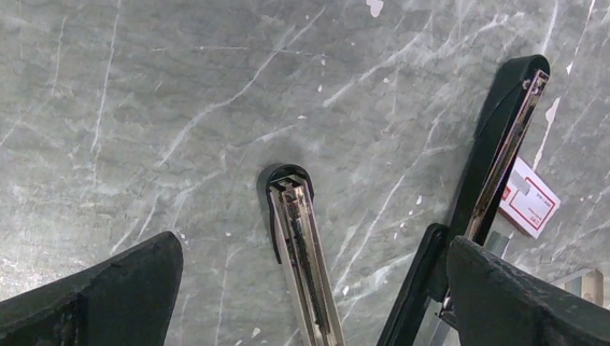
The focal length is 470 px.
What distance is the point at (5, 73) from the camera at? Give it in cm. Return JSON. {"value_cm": 23.0}
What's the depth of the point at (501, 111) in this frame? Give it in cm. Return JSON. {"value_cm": 31.8}
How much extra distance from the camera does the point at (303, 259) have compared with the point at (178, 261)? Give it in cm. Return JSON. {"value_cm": 12.9}
